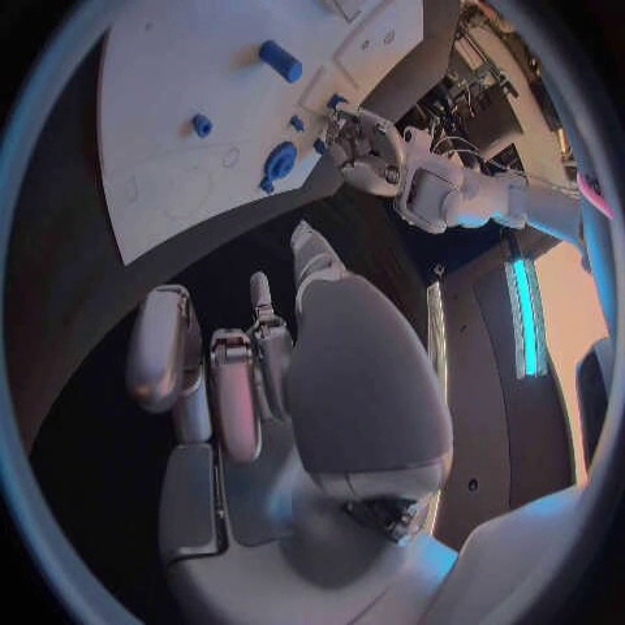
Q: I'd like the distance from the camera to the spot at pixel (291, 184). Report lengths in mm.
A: 350 mm
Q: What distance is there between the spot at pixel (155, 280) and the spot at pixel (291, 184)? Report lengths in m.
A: 0.305 m
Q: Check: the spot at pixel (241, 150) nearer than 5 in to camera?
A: no
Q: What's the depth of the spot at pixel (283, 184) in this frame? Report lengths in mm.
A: 325 mm
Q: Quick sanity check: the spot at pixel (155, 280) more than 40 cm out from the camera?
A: no
